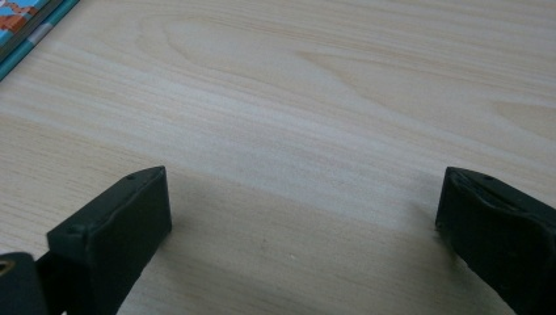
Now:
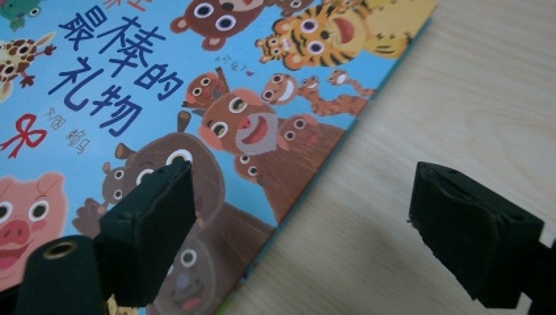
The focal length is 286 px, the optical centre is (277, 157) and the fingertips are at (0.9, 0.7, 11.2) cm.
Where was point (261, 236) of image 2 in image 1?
out of view
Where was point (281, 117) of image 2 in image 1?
out of view
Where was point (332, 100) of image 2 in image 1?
out of view
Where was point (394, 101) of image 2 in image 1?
[74, 23]
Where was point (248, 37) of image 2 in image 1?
out of view
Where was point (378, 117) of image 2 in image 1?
[56, 37]
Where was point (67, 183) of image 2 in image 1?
out of view
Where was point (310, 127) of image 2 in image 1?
out of view
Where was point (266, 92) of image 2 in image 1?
out of view
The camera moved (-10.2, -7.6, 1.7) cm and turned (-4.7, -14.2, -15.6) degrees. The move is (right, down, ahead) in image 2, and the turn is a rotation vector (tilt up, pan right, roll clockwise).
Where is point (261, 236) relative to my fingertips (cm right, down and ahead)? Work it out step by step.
In image 1: out of view, so can't triangulate
Estimated depth ≈ 11.9 cm
Right of the camera = (x - centre x) * depth / focal length = (261 - 277) * 11.9 / 286 = -0.7 cm
Down from the camera = (y - centre y) * depth / focal length = (236 - 157) * 11.9 / 286 = 3.3 cm
From the fingertips = (right, down, depth) - fingertips = (-0.7, 3.3, 11.9) - (0.9, 0.7, 11.2) = (-1.6, 2.6, 0.7) cm
Between the fingers? no
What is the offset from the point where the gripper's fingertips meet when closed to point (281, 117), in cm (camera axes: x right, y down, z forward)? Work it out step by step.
In image 1: out of view, so can't triangulate
Estimated depth ≈ 13.5 cm
Right of the camera = (x - centre x) * depth / focal length = (281 - 277) * 13.5 / 286 = 0.2 cm
Down from the camera = (y - centre y) * depth / focal length = (117 - 157) * 13.5 / 286 = -1.9 cm
From the fingertips = (right, down, depth) - fingertips = (0.2, -1.9, 13.5) - (0.9, 0.7, 11.2) = (-0.7, -2.6, 2.3) cm
Between the fingers? no
